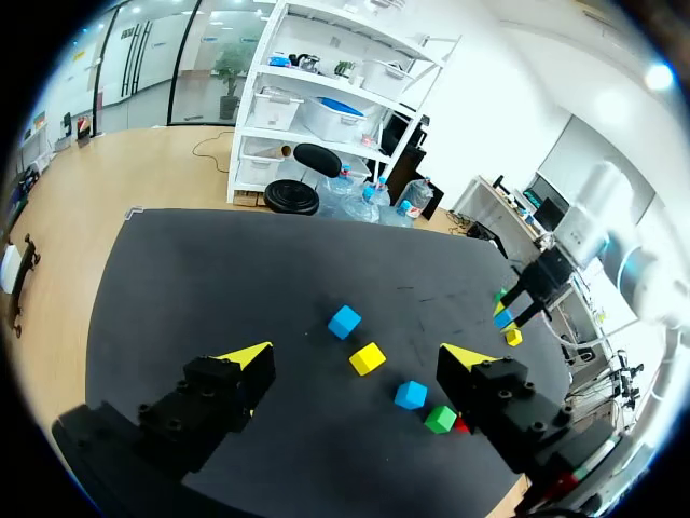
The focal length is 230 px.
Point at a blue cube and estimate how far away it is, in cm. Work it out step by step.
Location: (346, 318)
Edges: (334, 332), (354, 311)
Size in the image = sqrt((354 - 334)**2 + (332 - 311)**2) = 29 px
True size ~ 3.9 cm
Depth = focal length * true size / size in the image = 230 * 3.9 / 29 = 30.9 cm
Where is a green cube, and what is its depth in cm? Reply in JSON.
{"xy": [442, 418], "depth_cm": 23.9}
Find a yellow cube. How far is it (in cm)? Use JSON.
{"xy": [368, 358], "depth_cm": 26.7}
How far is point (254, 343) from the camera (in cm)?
24.5
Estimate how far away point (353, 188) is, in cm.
138.4
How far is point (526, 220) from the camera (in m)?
2.003
